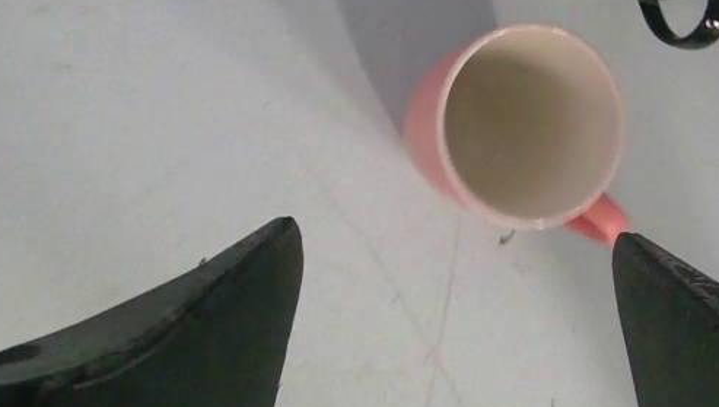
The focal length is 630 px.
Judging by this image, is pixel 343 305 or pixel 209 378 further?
pixel 343 305

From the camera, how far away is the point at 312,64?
32.4 centimetres

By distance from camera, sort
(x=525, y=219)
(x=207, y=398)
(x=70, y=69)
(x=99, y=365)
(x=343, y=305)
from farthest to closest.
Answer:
(x=343, y=305) > (x=70, y=69) > (x=525, y=219) > (x=207, y=398) > (x=99, y=365)

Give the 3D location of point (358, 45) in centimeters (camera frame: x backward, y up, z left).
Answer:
(-32.6, 8.2, 0.0)

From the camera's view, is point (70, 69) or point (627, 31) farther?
point (627, 31)

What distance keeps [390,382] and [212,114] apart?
16.9 centimetres

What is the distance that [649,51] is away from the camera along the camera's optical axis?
1.152 ft

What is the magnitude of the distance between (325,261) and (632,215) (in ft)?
0.60

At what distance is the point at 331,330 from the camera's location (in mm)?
340

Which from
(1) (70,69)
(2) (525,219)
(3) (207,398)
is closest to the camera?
(3) (207,398)

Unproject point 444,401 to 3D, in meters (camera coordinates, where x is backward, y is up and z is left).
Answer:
(-0.354, -0.111, -0.048)

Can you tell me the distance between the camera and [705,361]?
0.09 m

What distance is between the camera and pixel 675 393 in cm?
10.1

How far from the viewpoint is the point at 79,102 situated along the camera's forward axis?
0.31 metres

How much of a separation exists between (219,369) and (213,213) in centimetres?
22.1

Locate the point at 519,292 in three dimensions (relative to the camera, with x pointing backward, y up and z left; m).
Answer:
(-0.354, -0.051, -0.093)

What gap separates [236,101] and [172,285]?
0.22 meters

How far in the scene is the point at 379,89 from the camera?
330 mm

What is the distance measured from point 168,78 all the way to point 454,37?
5.73 inches

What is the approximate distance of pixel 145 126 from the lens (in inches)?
12.43

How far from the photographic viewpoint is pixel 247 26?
0.32 m

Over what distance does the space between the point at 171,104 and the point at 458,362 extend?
203 mm

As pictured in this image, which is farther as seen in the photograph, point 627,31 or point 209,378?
point 627,31
